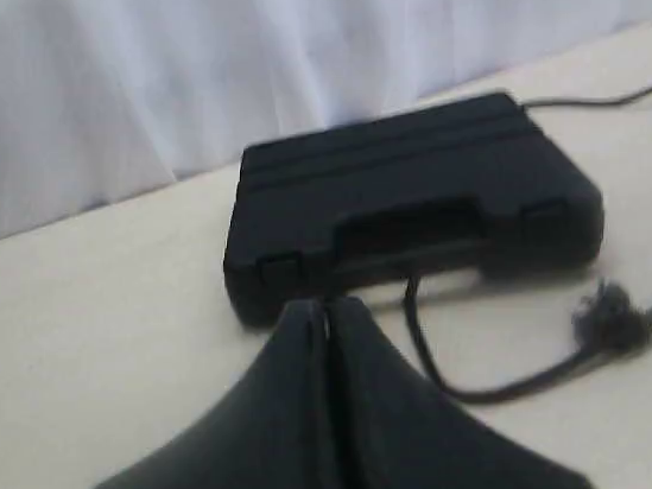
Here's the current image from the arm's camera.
extra depth of the spot at (394, 70) over the spot at (545, 318) (mm) = 321
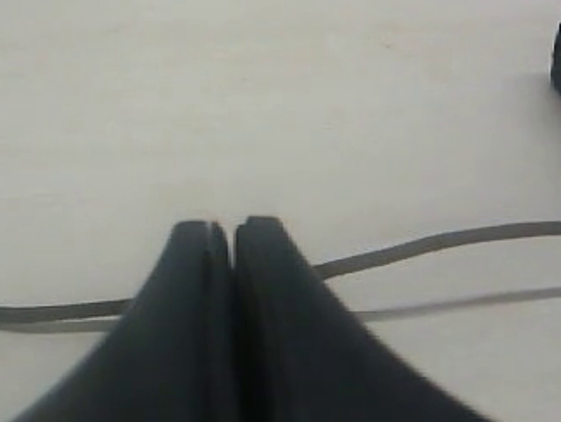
extra depth of the spot at (28, 11) over the spot at (282, 175) (mm) = 125
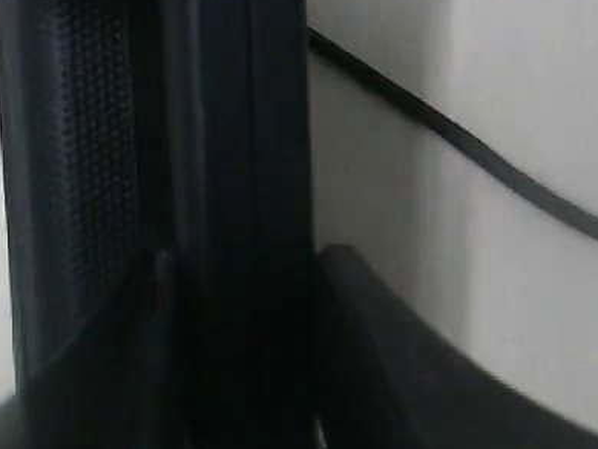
extra depth of the spot at (592, 183) over the spot at (244, 198) (mm) = 171
